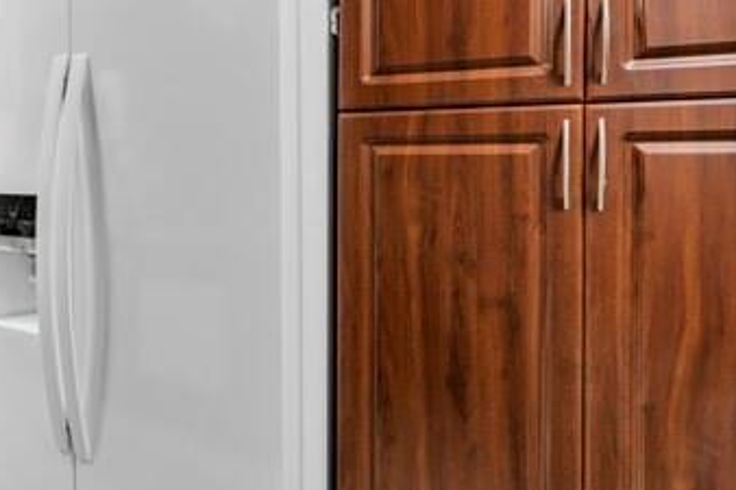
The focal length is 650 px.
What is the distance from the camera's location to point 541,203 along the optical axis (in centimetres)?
114

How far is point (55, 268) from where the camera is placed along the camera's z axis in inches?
49.5

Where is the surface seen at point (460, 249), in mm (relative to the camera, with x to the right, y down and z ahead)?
(165, 4, 1209)

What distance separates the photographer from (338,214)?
1307 mm

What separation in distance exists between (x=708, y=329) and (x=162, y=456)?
0.98 metres

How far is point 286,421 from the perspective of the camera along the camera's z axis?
1.16 m

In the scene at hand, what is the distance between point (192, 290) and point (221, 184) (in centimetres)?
21

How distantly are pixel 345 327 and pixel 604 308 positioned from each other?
48 centimetres

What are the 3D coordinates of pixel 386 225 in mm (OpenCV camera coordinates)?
(32, -41, 1262)

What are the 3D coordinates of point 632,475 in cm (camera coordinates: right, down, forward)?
(43, 37, 116)

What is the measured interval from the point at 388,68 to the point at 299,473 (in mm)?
771

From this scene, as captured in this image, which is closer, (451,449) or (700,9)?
(700,9)

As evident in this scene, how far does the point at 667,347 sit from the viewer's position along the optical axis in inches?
43.7

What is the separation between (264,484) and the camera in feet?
3.86

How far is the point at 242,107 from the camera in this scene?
110cm

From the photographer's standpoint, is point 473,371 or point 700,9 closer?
point 700,9

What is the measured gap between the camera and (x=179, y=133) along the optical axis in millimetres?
1153

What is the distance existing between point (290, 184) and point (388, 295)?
0.30 metres

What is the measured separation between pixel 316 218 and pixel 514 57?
470mm

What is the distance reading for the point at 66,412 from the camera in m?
1.32
